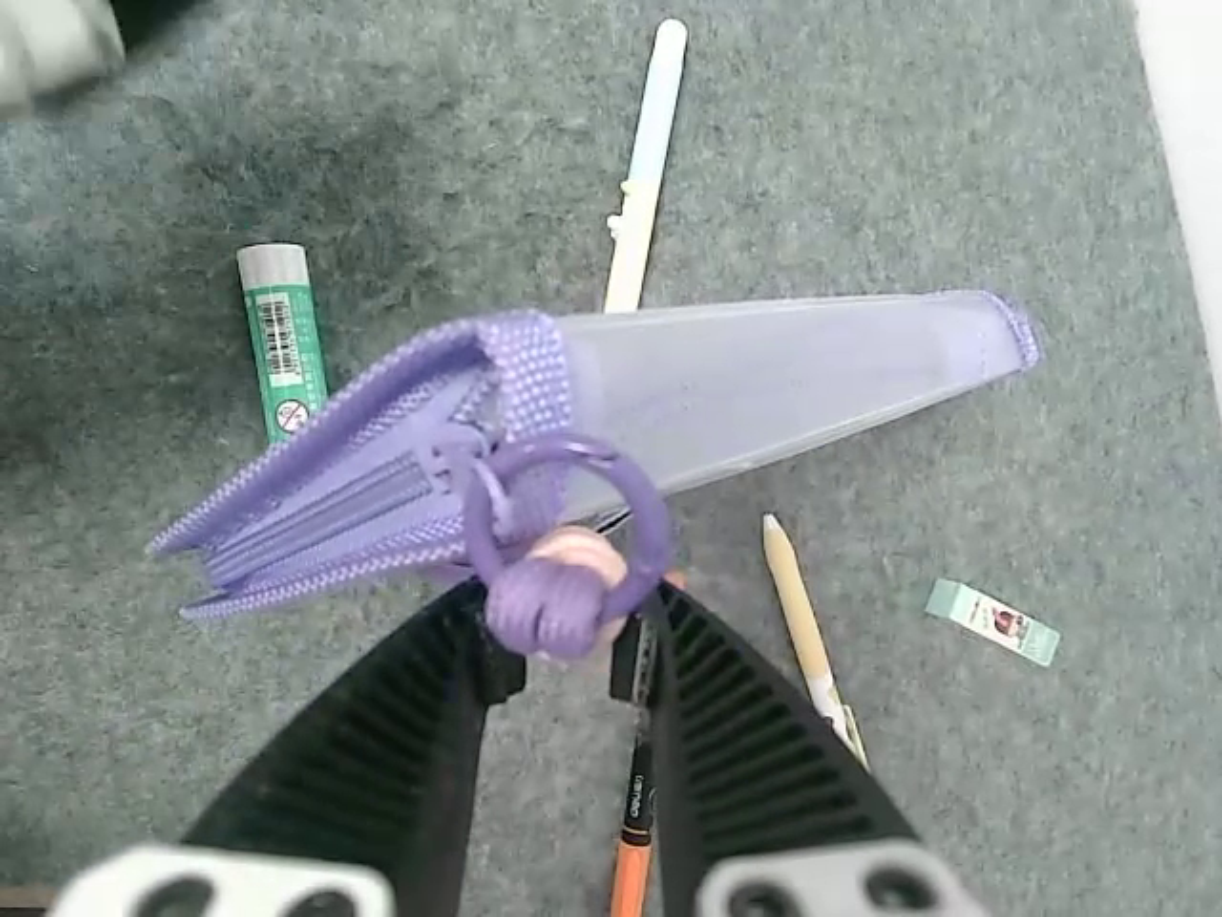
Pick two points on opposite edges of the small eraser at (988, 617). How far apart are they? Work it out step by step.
Actual size ≈ 6.0 cm
Edges: (930, 590), (1056, 650)
Size in pixels = √((1056 - 930)² + (650 - 590)²) = 140 px
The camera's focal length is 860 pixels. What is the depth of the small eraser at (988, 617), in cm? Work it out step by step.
Distance from the camera = focal length · actual size / size in pixels = 860 · 6.0 / 140 = 36.9 cm
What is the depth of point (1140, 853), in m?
0.401
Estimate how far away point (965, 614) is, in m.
0.352
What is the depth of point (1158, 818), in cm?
40.4
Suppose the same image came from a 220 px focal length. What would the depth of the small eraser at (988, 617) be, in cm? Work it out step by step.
Distance from the camera = focal length · actual size / size in pixels = 220 · 6.0 / 140 = 9.4 cm
